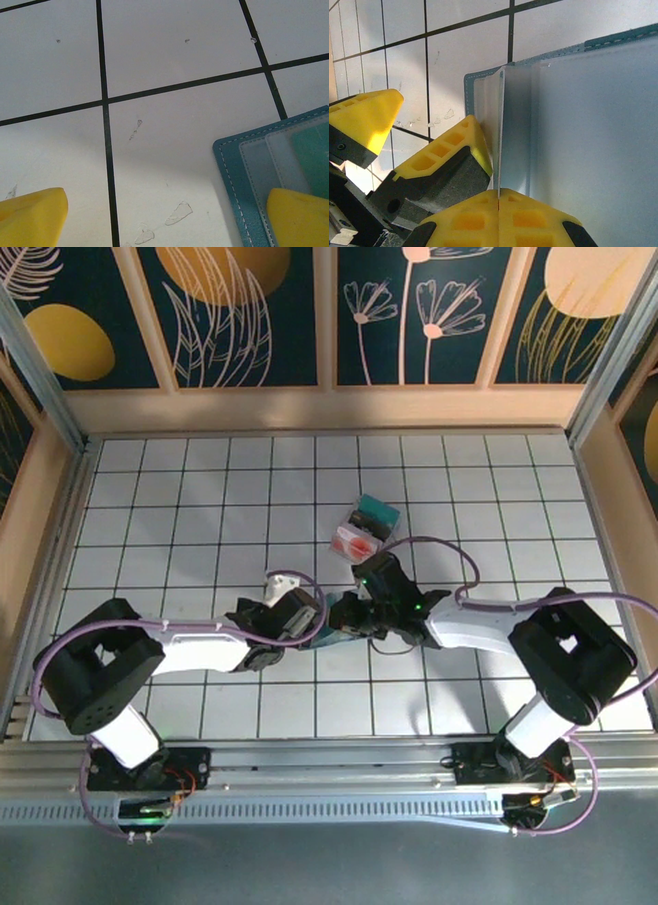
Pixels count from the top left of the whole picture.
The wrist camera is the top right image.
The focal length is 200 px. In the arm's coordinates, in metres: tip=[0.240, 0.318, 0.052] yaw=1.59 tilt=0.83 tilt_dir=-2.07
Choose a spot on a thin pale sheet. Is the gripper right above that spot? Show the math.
Thin pale sheet: pixel (499, 129)
Where the gripper would land: (538, 179)
Error right in the image ≈ -0.006 m
Error up in the image ≈ 0.031 m
Image right, in the arm's axes = (cos(yaw), sin(yaw)) = (cos(1.59), sin(1.59)) = (-0.019, 1.000)
Image up, in the arm's axes = (-sin(yaw), cos(yaw)) = (-1.000, -0.019)
Move = error right × image right + error up × image up = -0.006 × (-0.019, 1.000) + 0.031 × (-1.000, -0.019) = (-0.031, -0.007) m
New position = tip + move = (0.240, 0.318) + (-0.031, -0.007) = (0.209, 0.311) m
Length of the move = √((-0.031)² + (-0.007)²) = 0.032 m
Lined up (within 0.02 m)? 0.032 ≥ 0.02, so no
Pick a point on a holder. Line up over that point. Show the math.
Holder: pixel (586, 103)
Where the gripper would land: (538, 179)
Error right in the image ≈ 0.026 m
Error up in the image ≈ 0.044 m
Image right, in the arm's axes = (cos(yaw), sin(yaw)) = (cos(1.59), sin(1.59)) = (-0.019, 1.000)
Image up, in the arm's axes = (-sin(yaw), cos(yaw)) = (-1.000, -0.019)
Move = error right × image right + error up × image up = 0.026 × (-0.019, 1.000) + 0.044 × (-1.000, -0.019) = (-0.044, 0.025) m
New position = tip + move = (0.240, 0.318) + (-0.044, 0.025) = (0.196, 0.343) m
Length of the move = √((-0.044)² + 0.025²) = 0.051 m
Lined up before the move (within 0.02 m)? 0.051 ≥ 0.02, so no
